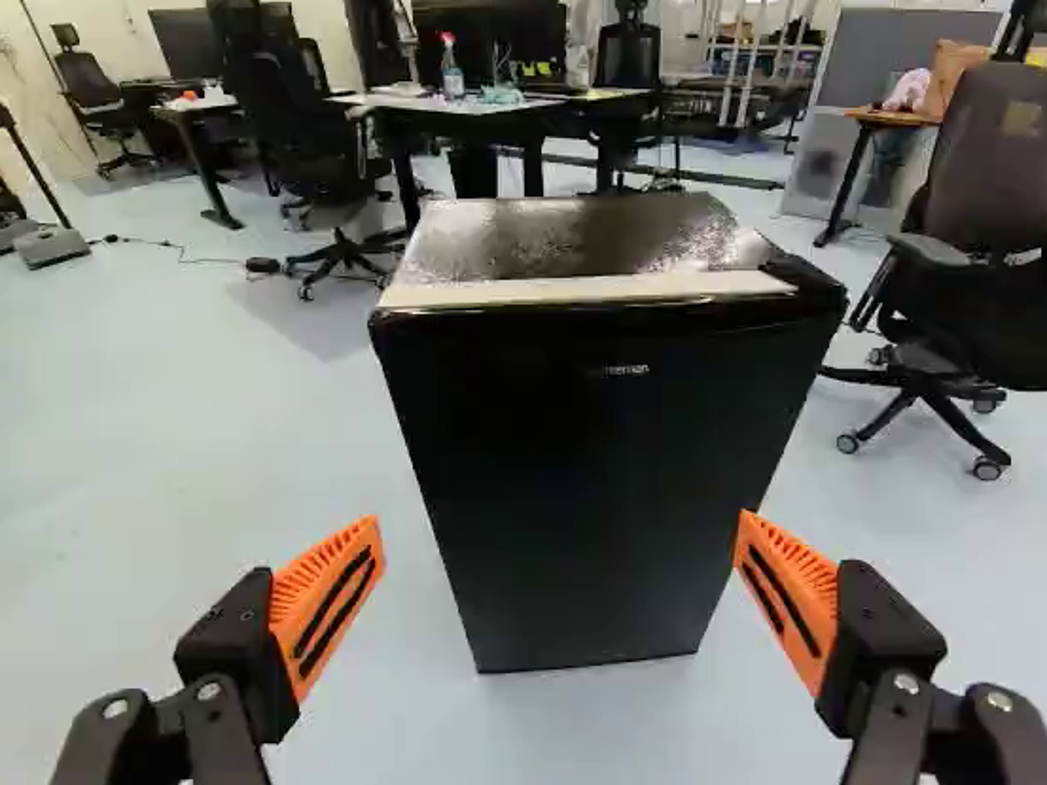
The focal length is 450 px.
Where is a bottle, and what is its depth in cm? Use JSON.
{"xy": [453, 72], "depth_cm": 207.6}
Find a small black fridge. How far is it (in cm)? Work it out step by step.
Pixel: (589, 456)
Endpoints: (403, 439), (795, 421)
Apparent size = √((795 - 403)² + (439 - 421)²) = 392 px
Actual size ≈ 46.0 cm
Depth = focal length × actual size / apparent size = 450 × 46.0 / 392 = 52.8 cm
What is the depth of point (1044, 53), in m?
1.959
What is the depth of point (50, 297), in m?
2.524
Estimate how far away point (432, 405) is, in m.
0.480
